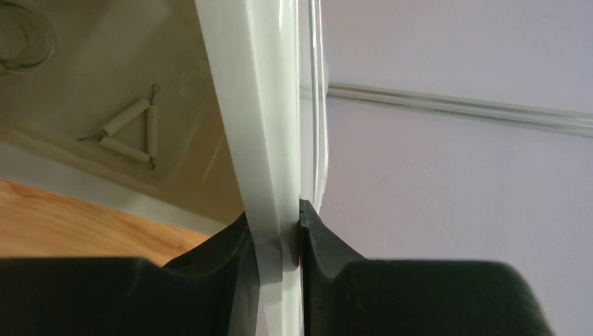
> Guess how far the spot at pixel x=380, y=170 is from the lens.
It's roughly 61.9 cm from the lens.
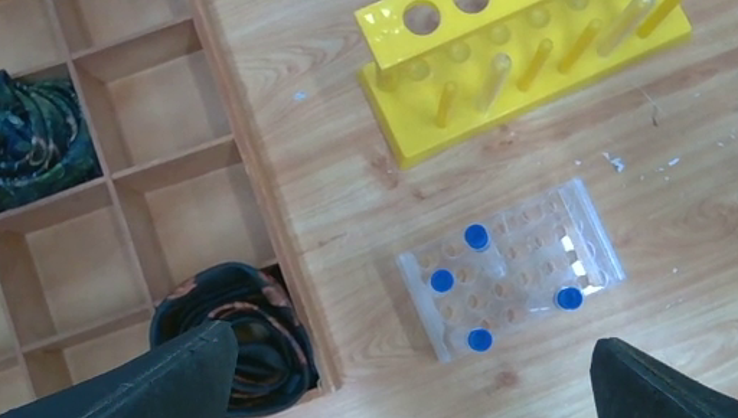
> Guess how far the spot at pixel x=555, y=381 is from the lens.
It's roughly 41.4 cm from the lens.
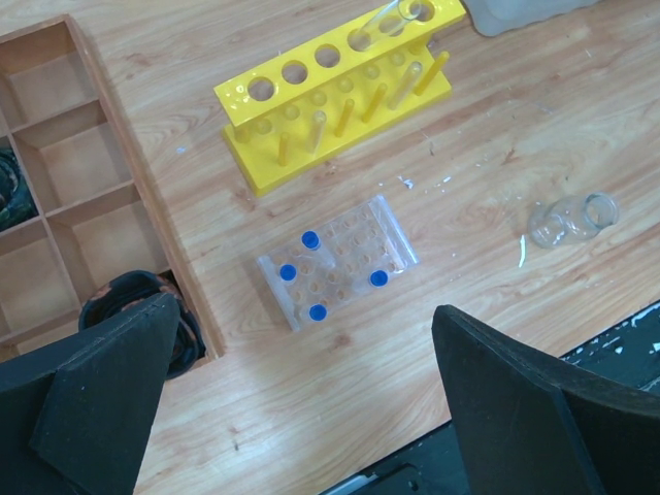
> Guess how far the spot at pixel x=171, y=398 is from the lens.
It's roughly 40.4 cm from the lens.
